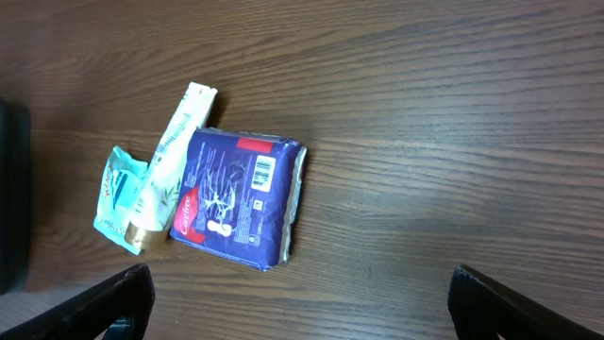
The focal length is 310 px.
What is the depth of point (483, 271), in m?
0.271
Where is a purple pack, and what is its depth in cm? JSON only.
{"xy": [242, 176], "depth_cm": 29.9}
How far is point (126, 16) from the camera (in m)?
0.461
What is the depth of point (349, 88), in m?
0.326
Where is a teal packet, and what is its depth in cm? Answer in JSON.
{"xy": [125, 169], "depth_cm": 40.2}
